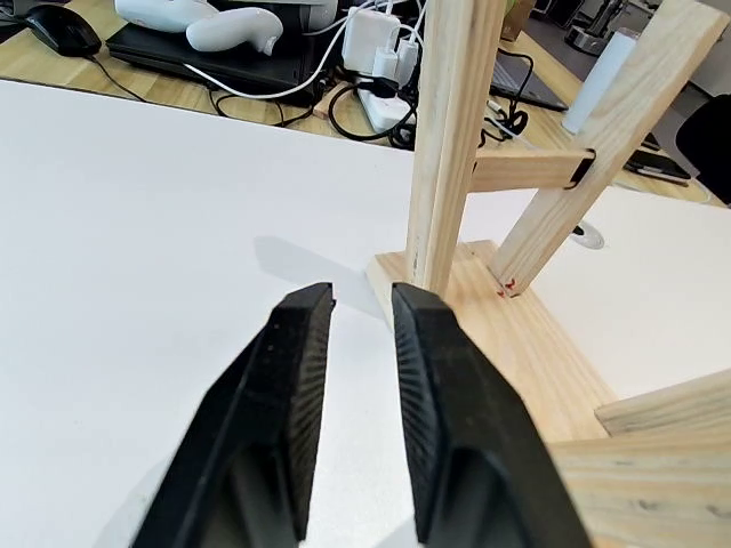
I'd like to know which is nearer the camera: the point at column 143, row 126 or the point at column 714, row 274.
The point at column 143, row 126.

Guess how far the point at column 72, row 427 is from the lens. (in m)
Roughly 0.187m.

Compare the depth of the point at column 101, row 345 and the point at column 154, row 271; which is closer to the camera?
The point at column 101, row 345.

